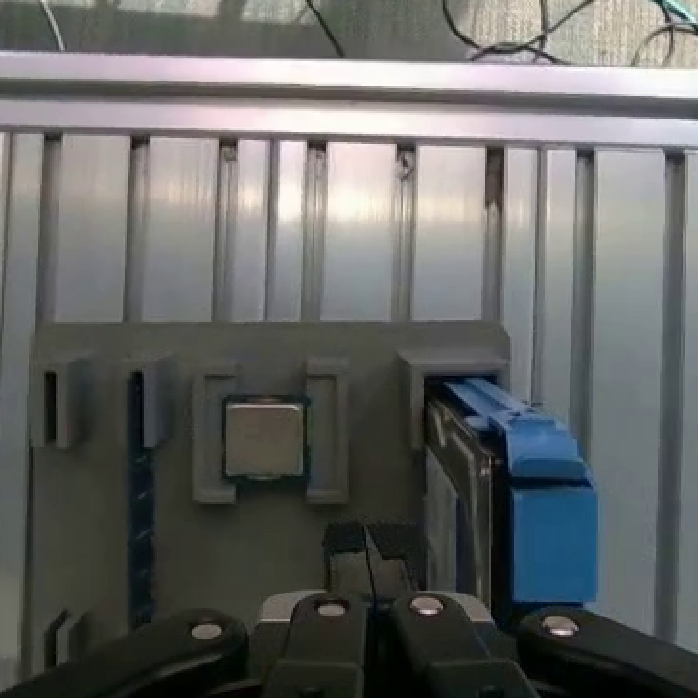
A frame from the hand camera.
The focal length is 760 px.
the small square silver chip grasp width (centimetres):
3.3
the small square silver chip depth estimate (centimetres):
31.6
